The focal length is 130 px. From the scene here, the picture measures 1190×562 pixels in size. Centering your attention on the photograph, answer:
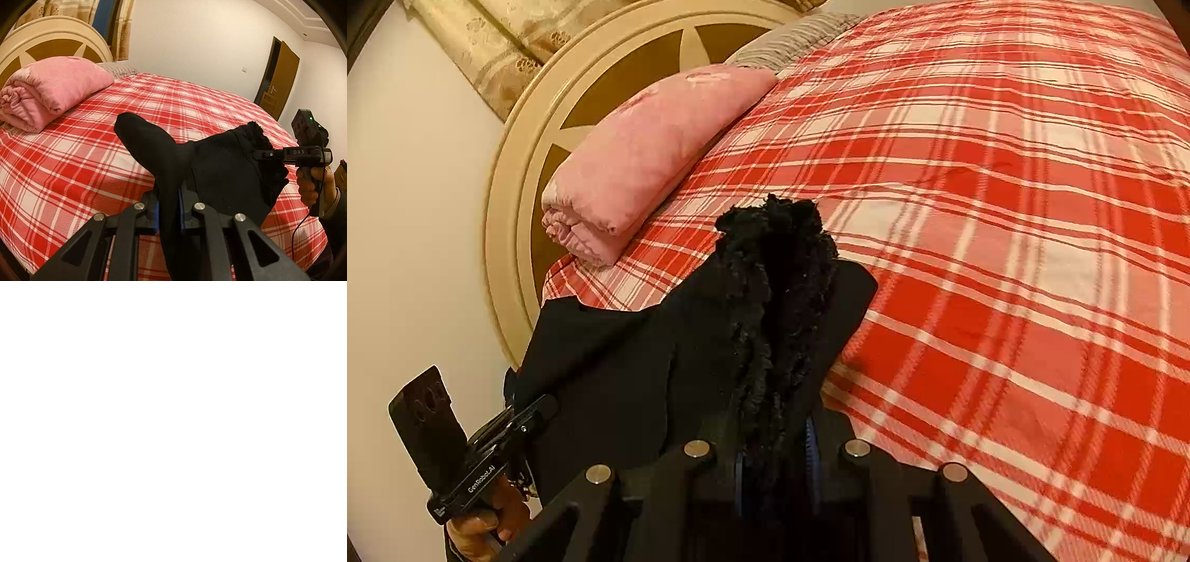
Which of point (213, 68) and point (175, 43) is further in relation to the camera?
point (213, 68)

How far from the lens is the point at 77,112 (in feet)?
1.24

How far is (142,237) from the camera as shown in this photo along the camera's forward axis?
0.15m

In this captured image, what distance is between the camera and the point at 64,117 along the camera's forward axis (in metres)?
0.34

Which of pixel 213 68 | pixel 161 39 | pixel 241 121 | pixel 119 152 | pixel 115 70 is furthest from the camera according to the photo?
pixel 213 68

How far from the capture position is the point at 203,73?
191.1 cm

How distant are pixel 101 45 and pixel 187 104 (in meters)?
1.16

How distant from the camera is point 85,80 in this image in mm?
382

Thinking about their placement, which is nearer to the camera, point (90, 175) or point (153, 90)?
point (90, 175)

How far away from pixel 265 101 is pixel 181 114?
228.4 cm

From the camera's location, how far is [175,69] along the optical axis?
74.58 inches

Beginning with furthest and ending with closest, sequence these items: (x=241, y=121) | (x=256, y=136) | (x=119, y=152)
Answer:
(x=241, y=121) → (x=119, y=152) → (x=256, y=136)

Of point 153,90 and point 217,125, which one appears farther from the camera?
point 153,90

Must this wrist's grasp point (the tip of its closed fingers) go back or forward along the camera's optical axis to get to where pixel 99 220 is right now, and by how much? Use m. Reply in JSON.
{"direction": "back", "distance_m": 0.070}

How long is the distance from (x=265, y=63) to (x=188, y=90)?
2.16 meters

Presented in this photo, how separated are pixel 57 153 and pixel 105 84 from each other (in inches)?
19.36

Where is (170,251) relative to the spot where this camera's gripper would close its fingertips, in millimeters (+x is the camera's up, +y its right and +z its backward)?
(-51, 1, 46)

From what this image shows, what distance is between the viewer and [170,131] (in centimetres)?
39.3

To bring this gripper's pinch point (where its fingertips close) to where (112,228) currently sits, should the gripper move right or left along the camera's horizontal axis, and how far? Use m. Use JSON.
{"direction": "left", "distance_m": 0.033}

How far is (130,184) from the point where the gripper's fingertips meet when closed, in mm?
119

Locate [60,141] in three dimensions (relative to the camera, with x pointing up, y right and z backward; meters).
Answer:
(0.015, -0.276, -0.252)

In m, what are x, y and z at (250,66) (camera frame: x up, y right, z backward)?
(1.450, 1.445, -1.733)

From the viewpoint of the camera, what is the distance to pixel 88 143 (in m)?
0.27

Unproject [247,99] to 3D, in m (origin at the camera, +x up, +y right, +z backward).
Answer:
(0.564, 0.919, -1.302)

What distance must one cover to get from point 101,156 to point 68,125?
0.18 metres

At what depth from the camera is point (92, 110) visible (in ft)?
1.31

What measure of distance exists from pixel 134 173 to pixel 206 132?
0.29m
